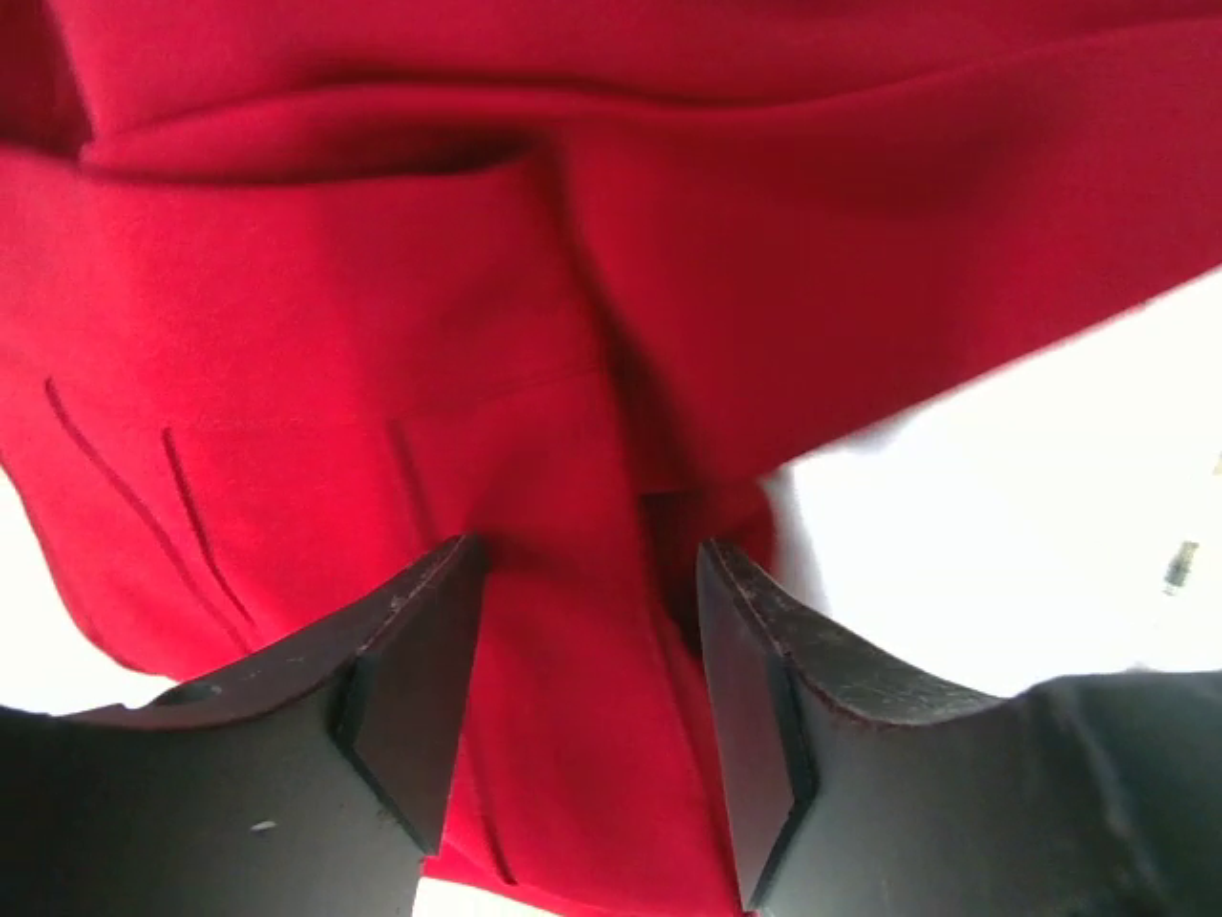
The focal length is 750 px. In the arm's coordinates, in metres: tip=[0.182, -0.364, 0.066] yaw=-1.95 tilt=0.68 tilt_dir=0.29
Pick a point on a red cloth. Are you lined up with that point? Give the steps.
Red cloth: pixel (375, 277)
Going straight down, the gripper lands at: (595, 543)
Gap right in the image ~ -0.038 m
Gap up in the image ~ 0.053 m
Image right, in the arm's axes = (cos(yaw), sin(yaw)) = (cos(-1.95), sin(-1.95)) = (-0.370, -0.929)
Image up, in the arm's axes = (-sin(yaw), cos(yaw)) = (0.929, -0.370)
Move = gap right * image right + gap up * image up = -0.038 * (-0.370, -0.929) + 0.053 * (0.929, -0.370) = (0.063, 0.016) m
Goal = tip + move = (0.182, -0.364) + (0.063, 0.016) = (0.245, -0.348) m
Length of the move = sqrt(0.063**2 + 0.016**2) = 0.065 m
Lined up (within 0.02 m)? 0.065 >= 0.02, so no
